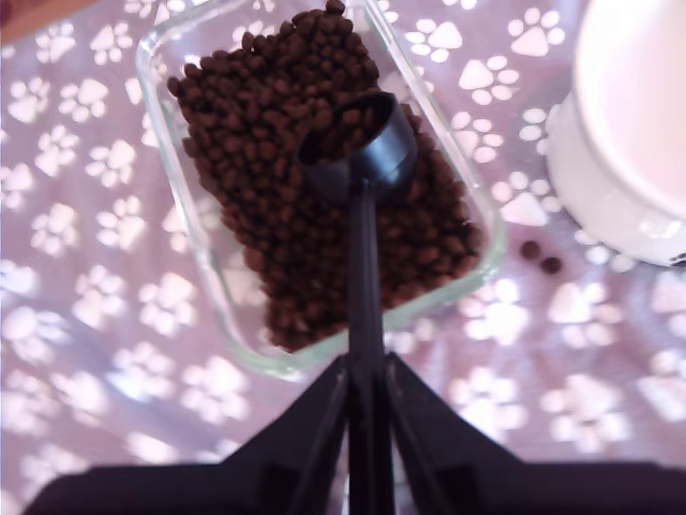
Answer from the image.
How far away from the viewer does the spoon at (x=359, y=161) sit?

It's 16.9 cm away.

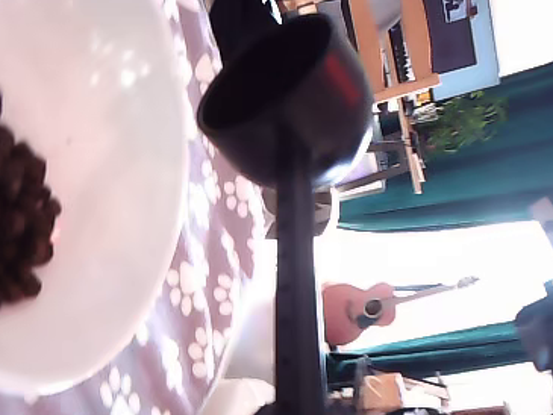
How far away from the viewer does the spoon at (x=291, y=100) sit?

It's 16.9 cm away.

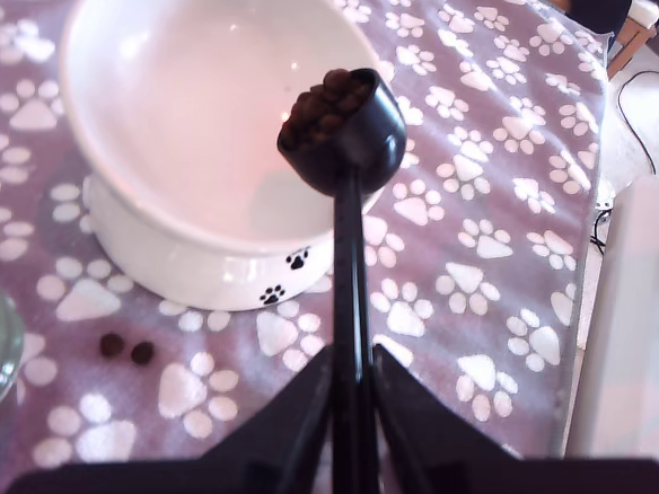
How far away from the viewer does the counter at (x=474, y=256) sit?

It's 28.4 cm away.

